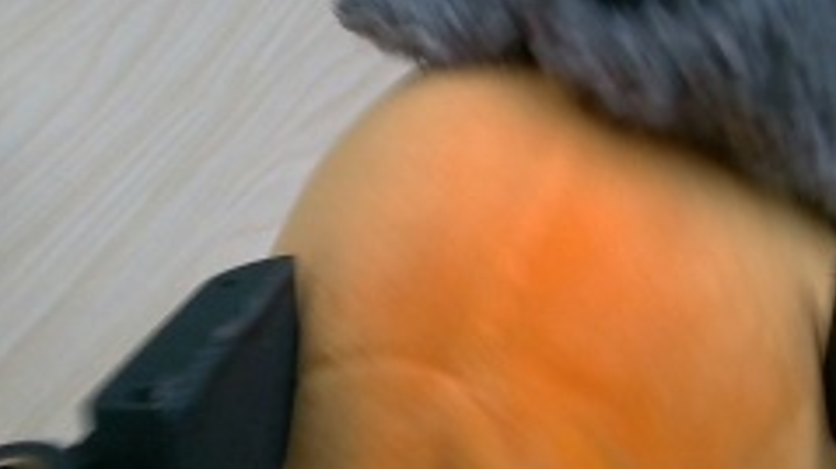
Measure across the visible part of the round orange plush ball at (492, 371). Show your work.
Real size ≈ 6.3 cm
Edge pixels: (302, 371), (820, 371)
Size in pixels = 820 − 302 = 518 px
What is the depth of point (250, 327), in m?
0.078
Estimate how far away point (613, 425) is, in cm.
8.2
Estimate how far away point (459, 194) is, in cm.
8.9
